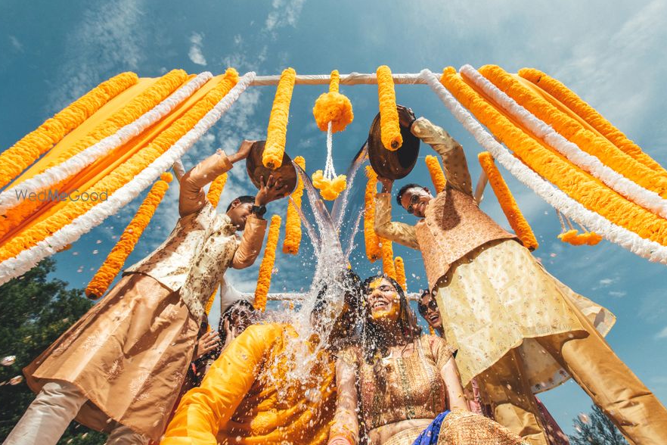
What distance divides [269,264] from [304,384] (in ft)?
8.68

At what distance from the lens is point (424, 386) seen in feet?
8.11

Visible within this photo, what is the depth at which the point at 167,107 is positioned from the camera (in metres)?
2.74

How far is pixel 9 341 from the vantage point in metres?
10.7

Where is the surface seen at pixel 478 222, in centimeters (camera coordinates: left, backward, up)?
(-117, -262, 0)

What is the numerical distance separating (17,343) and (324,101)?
550 inches

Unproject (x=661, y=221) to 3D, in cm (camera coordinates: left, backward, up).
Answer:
(-178, -176, 1)

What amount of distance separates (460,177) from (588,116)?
39.9 inches

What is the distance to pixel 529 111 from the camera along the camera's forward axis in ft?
8.47

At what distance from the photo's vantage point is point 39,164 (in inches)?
83.3

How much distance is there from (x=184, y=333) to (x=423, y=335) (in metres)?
2.06

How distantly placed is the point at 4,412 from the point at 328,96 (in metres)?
14.4

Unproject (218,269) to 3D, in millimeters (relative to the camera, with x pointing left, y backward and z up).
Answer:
(1100, -3109, -443)

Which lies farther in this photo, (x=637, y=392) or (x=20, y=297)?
(x=20, y=297)

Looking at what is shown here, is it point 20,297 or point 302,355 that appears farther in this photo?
point 20,297

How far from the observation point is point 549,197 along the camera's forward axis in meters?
2.13

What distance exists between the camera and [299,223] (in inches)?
172

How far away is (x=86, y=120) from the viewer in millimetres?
2430

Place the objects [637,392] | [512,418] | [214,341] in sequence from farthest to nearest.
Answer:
[214,341] → [512,418] → [637,392]

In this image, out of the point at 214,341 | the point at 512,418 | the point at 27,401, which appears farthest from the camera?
the point at 27,401

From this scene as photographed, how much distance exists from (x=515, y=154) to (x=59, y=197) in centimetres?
323

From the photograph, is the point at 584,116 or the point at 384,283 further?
the point at 384,283

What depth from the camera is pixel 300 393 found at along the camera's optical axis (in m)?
2.52
